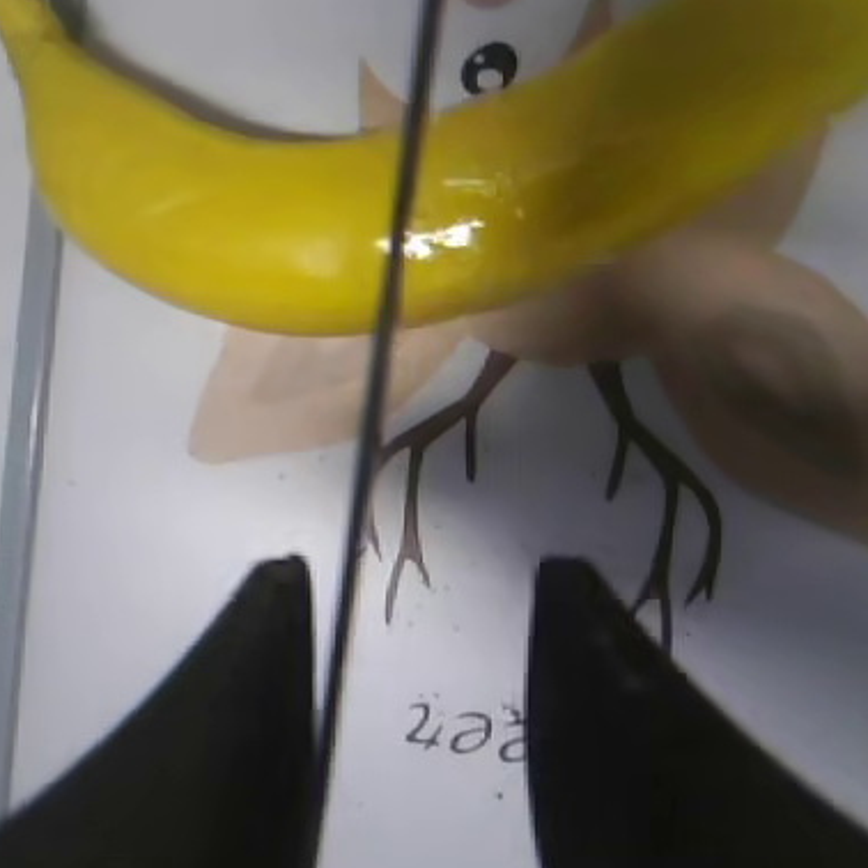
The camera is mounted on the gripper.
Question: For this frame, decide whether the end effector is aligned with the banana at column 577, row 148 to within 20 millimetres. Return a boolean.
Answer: false

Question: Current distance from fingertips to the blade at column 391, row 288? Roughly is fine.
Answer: 79 millimetres, roughly.

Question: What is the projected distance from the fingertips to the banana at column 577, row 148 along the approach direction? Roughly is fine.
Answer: Approximately 76 millimetres.

